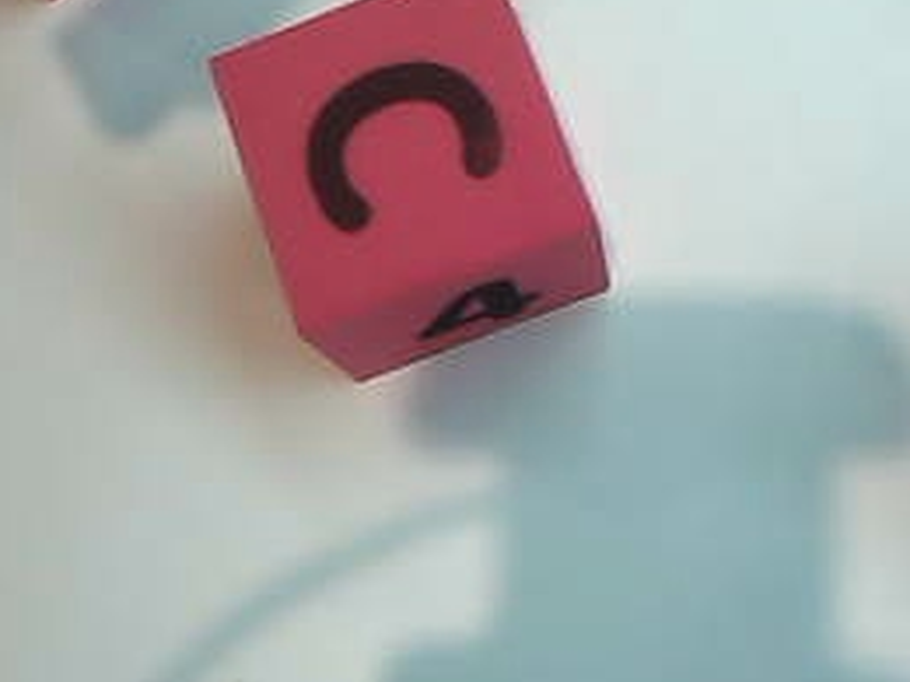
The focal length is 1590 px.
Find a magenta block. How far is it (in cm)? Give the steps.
Location: (428, 222)
Edges: (263, 226), (555, 116)
Apparent size = sqrt((555 - 263)**2 + (226 - 116)**2) = 312 px
True size ~ 5.0 cm
Depth = focal length * true size / apparent size = 1590 * 5.0 / 312 = 25.5 cm
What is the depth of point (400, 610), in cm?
28.5
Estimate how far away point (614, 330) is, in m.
0.292
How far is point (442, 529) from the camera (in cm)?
28.7
